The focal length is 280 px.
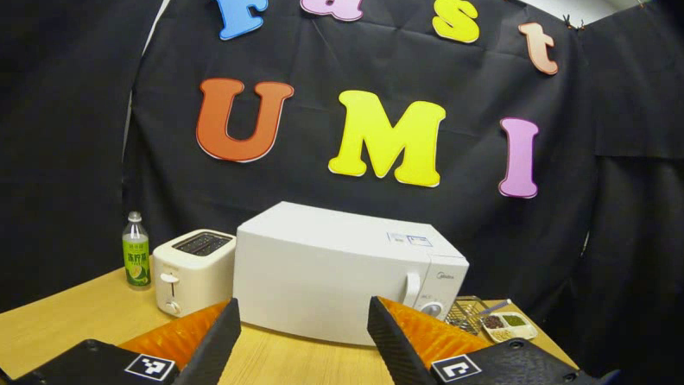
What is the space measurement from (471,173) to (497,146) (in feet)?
0.473

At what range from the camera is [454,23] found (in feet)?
2.528

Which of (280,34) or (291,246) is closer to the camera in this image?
(291,246)

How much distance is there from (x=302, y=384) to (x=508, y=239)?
81.1cm

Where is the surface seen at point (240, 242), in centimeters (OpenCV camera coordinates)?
(-17.0, 9.9, 43.9)

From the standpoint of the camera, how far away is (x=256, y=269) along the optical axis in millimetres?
447

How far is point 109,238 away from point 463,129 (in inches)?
51.18

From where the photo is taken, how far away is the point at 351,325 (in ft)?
1.499

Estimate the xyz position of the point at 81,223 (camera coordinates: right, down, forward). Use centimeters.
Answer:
(-85.2, 13.3, 60.4)

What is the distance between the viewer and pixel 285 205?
28.76 inches

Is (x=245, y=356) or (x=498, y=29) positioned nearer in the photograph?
(x=245, y=356)

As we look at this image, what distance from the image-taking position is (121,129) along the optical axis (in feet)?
2.306

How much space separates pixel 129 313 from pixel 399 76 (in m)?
1.028

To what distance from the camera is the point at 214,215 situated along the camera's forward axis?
810 mm

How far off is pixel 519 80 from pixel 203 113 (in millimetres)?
1118

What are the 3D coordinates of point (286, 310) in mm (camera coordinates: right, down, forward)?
(-97, 249, 462)

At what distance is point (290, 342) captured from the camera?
462 millimetres

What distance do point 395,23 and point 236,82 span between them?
0.599 m

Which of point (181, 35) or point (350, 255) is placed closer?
point (350, 255)

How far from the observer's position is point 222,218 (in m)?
0.813

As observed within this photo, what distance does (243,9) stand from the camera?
743mm
